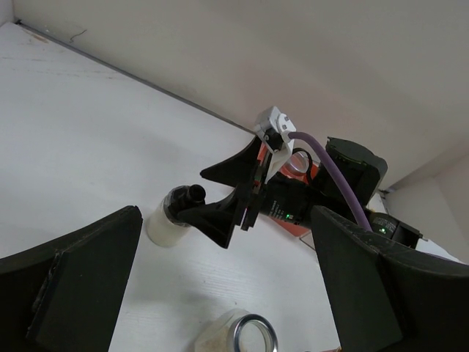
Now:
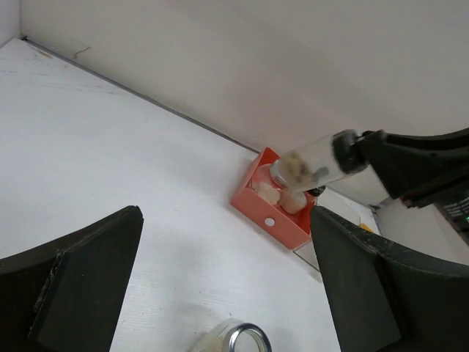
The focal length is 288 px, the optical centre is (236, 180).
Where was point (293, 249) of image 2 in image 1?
[299, 236]
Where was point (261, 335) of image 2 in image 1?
[267, 325]
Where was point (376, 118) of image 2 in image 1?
[386, 100]
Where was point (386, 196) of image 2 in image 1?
[395, 181]
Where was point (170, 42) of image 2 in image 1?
[169, 23]
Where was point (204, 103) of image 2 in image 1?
[206, 87]
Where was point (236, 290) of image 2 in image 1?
[241, 279]
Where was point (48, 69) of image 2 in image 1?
[44, 54]
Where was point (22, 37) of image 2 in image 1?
[16, 21]
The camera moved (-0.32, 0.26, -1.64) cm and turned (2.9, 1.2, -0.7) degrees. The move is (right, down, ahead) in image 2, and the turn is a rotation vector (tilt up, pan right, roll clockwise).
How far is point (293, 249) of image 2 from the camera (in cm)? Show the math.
In image 1: (299, 236)
Lens distortion: small
Without the rotation = (299, 236) rotated by (-2.9, -1.2, 0.7) degrees = (293, 252)
Parallax in y = 252 - 249 = 3 px, too small to triangulate
Estimated depth: about 65.8 cm
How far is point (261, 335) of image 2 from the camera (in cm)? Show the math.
In image 1: (267, 325)
Lens distortion: small
Without the rotation = (267, 325) rotated by (-2.9, -1.2, 0.7) degrees = (260, 344)
Parallax in y = 344 - 335 = 9 px, too small to triangulate
Estimated depth: about 37.6 cm
